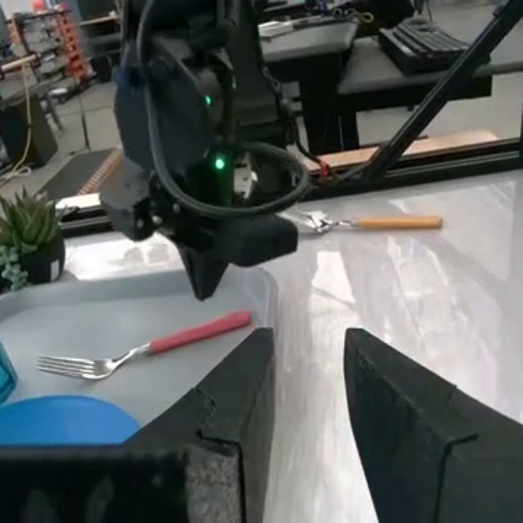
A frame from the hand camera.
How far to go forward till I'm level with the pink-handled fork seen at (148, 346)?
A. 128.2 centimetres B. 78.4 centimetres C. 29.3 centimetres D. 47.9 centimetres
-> C
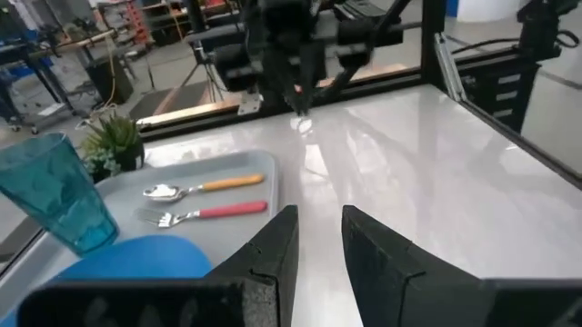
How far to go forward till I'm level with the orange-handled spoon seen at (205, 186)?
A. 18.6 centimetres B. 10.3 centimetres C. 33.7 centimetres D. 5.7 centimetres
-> C
